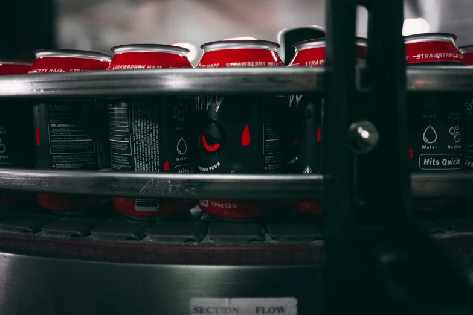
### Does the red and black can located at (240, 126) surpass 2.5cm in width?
yes

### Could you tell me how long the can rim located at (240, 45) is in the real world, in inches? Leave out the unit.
2

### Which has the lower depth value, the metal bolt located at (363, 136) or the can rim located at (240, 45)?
metal bolt

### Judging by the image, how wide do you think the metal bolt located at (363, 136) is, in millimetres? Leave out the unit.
17

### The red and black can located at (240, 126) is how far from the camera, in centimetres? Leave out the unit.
29

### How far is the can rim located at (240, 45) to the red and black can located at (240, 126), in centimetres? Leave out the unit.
6

